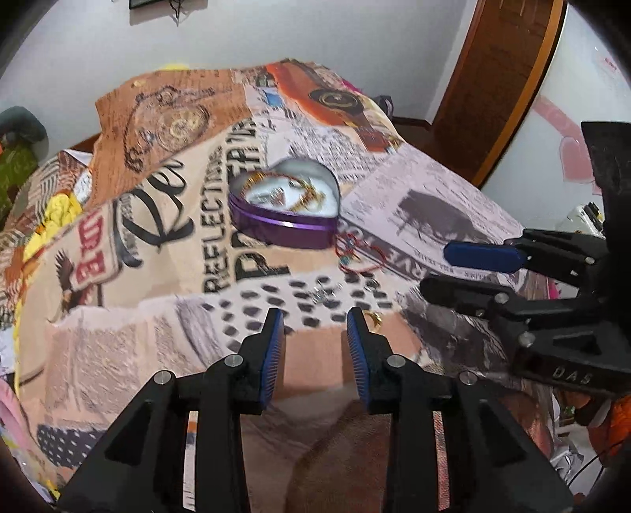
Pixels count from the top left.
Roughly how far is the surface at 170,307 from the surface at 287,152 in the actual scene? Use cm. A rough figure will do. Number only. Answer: 23
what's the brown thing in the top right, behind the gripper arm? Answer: It's a wooden door.
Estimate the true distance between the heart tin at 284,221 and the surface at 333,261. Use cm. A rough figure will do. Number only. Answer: 5
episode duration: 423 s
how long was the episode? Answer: 423 s
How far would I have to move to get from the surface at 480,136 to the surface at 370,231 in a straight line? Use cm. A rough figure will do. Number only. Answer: 193
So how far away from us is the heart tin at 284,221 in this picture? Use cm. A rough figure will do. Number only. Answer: 18
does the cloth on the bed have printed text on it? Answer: Yes, there are printed words all over the fabric.
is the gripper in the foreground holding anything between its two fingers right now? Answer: No, nothing's gripped.
